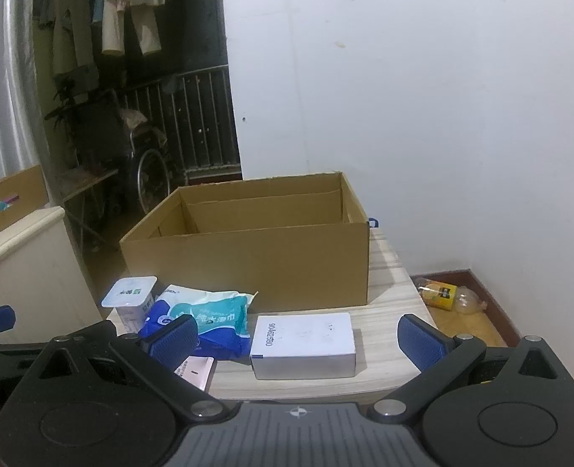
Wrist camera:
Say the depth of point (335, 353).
27.4 centimeters

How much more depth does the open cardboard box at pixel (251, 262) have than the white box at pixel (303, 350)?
10.1 centimeters

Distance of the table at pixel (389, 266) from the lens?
44.6 centimeters

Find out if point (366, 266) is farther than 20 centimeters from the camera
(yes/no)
yes

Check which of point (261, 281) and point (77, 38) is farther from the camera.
point (77, 38)

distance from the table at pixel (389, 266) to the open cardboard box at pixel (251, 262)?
20.5 centimeters

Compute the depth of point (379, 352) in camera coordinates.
30.9 centimeters

